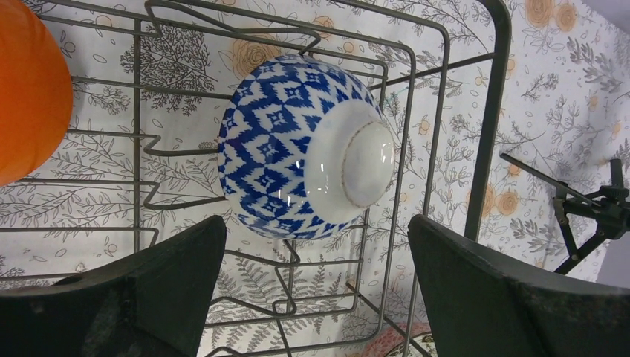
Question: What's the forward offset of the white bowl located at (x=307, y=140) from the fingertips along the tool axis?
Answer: 0.032 m more.

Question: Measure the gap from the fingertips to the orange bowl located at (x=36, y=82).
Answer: Estimated at 0.154 m.

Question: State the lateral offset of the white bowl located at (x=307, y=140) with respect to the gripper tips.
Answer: Maybe 0.004 m left.

